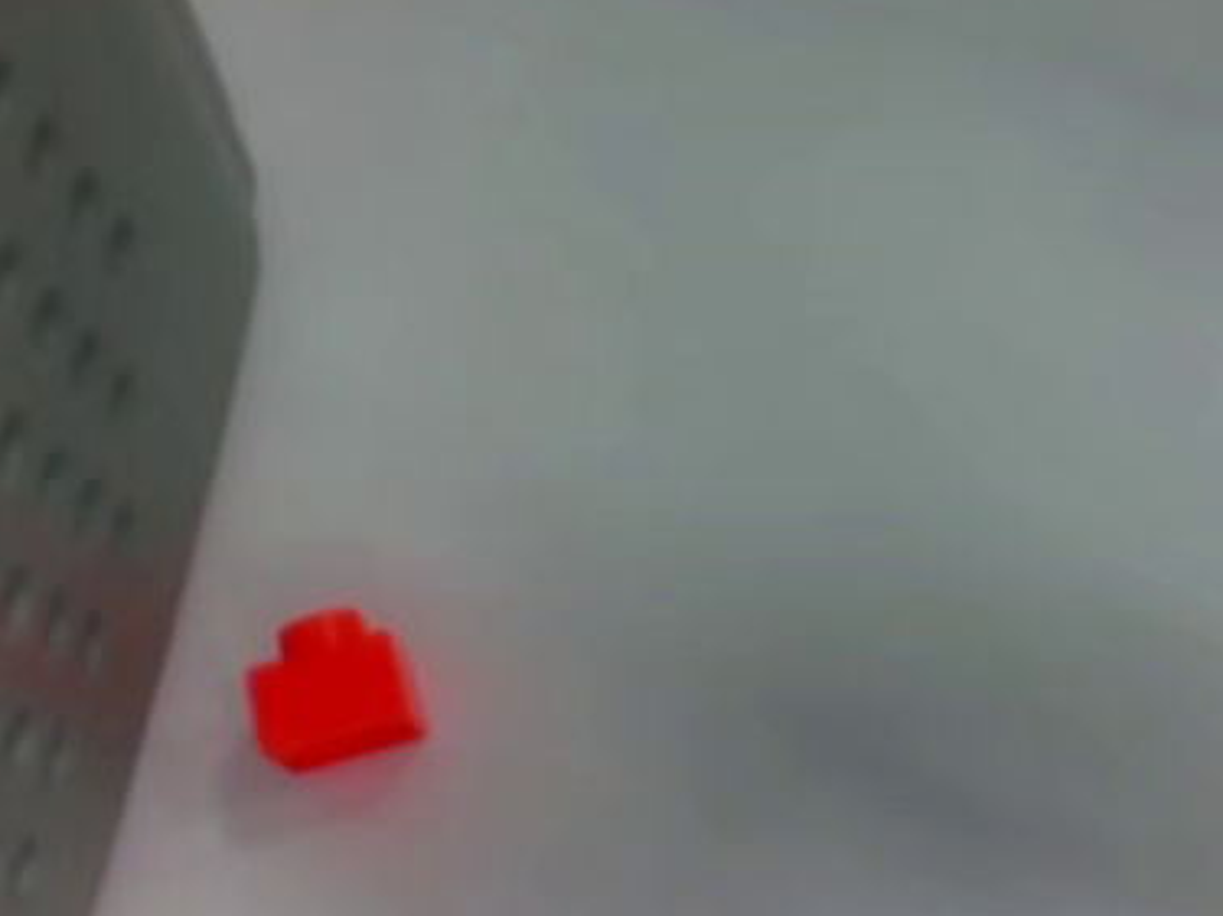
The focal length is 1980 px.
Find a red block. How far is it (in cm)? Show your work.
Position in the image: (334, 686)
Edge pixels: (250, 711), (413, 665)
Size in the image = √((413 − 250)² + (711 − 665)²) = 169 px
Real size ≈ 1.7 cm
Depth = focal length × real size / size in the image = 1980 × 1.7 / 169 = 19.9 cm
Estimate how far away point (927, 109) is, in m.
0.236
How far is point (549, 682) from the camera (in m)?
0.218
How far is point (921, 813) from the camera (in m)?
0.213
